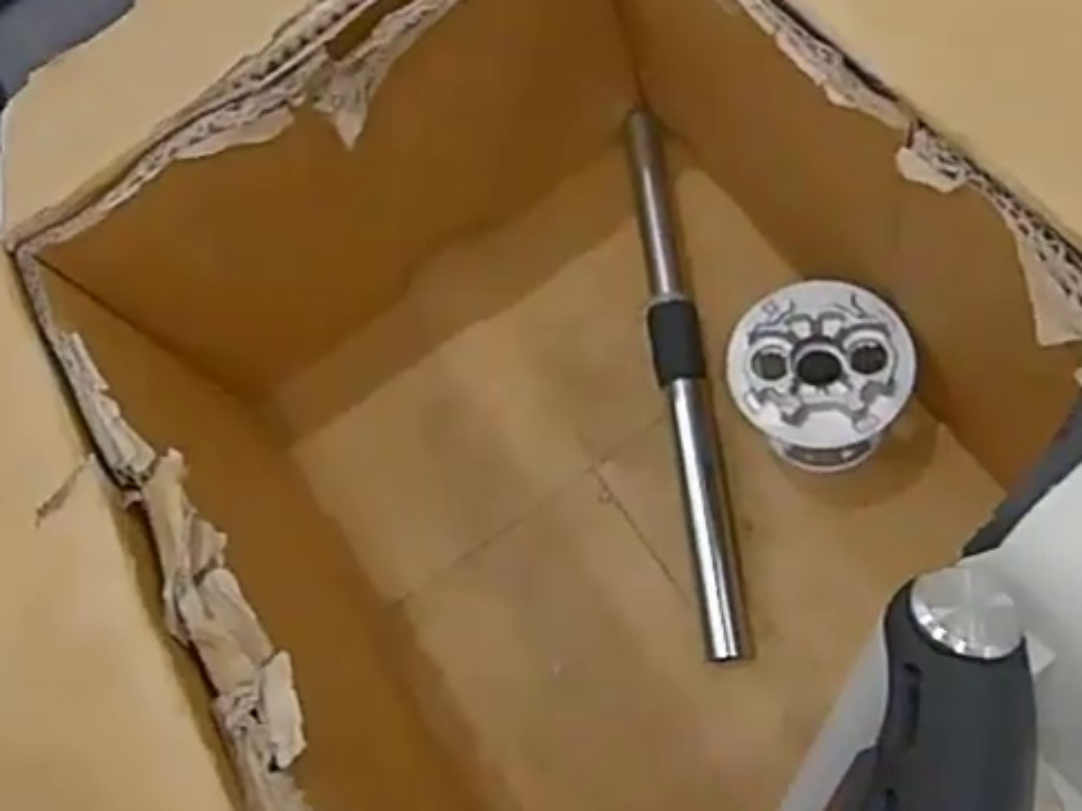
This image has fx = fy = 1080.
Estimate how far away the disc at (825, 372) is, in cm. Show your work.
True size ≈ 6.1 cm
Edges: (756, 303), (887, 434)
Size in the image = sqrt((887 - 756)^2 + (434 - 303)^2) = 185 px
Depth = focal length * true size / size in the image = 1080 * 6.1 / 185 = 35.6 cm
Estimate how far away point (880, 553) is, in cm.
37.3
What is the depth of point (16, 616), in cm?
30.3
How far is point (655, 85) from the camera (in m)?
0.433
